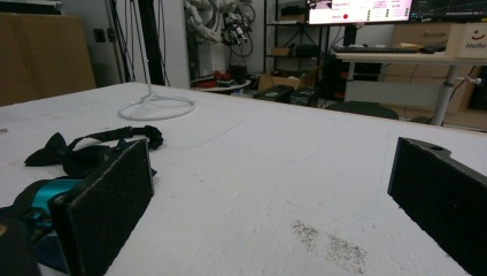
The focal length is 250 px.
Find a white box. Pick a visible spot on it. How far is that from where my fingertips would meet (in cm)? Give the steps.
Where the fingertips would meet: at (263, 152), depth ≈ 11.2 cm
White box: at (468, 38), depth ≈ 110.1 cm
Ahead = object depth − fingertip depth = 110.1 − 11.2 = 98.9 cm
Right of the fingertips ≈ 98.6 cm
Down from the fingertips ≈ -44.5 cm
Distance = √(ahead² + right² + down²) = √(98.9² + 98.6² + (-44.5)²) = 146.6 cm
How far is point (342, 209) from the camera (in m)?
0.20
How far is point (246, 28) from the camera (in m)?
3.07
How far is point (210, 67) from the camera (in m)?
3.22
